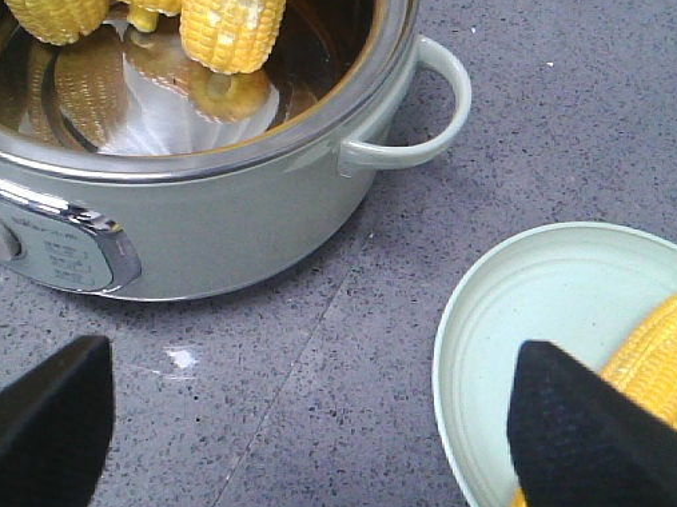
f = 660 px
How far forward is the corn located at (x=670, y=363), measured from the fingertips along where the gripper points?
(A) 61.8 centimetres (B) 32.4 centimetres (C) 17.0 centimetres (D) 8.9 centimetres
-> C
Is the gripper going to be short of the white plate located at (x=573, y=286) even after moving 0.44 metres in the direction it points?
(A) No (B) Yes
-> A
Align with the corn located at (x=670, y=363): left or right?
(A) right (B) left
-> A
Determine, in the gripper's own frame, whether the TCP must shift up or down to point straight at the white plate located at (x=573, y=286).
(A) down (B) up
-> A
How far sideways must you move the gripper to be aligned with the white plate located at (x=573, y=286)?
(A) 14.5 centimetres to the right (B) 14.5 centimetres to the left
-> A
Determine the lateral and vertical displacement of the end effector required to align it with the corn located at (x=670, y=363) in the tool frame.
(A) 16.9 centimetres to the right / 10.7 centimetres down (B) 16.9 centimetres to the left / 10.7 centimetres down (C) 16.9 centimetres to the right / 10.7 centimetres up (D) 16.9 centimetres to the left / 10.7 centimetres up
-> A
